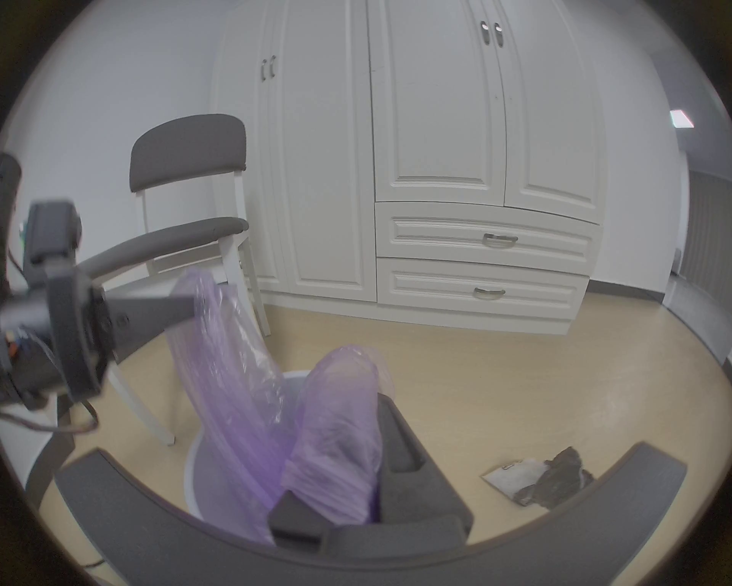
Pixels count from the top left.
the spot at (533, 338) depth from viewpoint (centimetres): 59.8
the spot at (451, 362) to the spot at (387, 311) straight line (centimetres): 31.0
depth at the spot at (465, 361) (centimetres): 55.4
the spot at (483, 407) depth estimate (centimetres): 40.1
